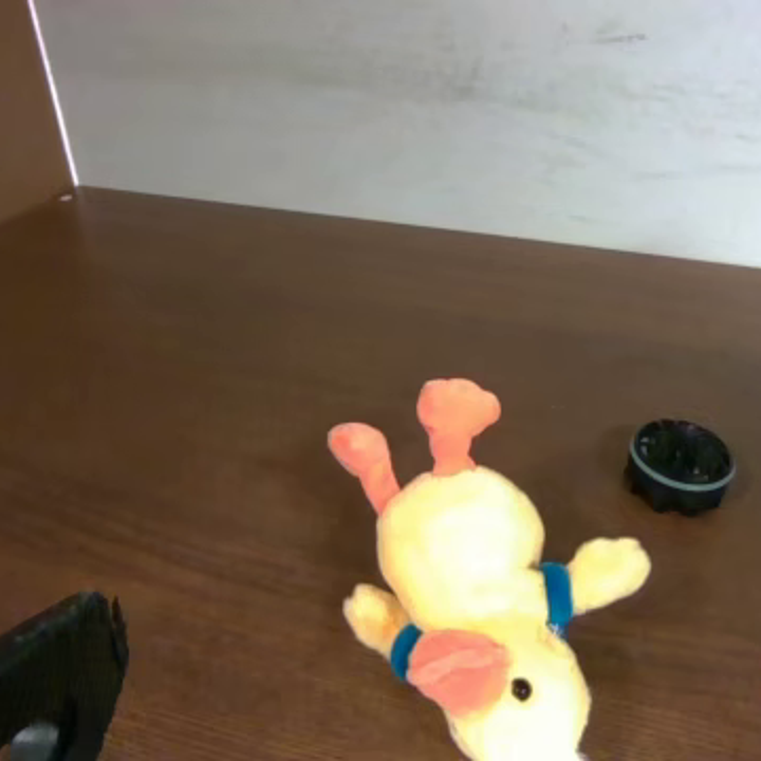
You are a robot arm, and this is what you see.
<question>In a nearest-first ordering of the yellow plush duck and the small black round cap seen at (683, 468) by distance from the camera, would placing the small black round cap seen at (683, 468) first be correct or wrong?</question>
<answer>wrong</answer>
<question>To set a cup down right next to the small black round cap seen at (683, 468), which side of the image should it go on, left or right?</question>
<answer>right</answer>
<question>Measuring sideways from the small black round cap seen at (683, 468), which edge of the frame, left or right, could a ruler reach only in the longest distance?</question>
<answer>left</answer>
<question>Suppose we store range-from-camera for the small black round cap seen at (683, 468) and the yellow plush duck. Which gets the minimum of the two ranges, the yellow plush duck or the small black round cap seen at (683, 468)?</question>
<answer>the yellow plush duck</answer>
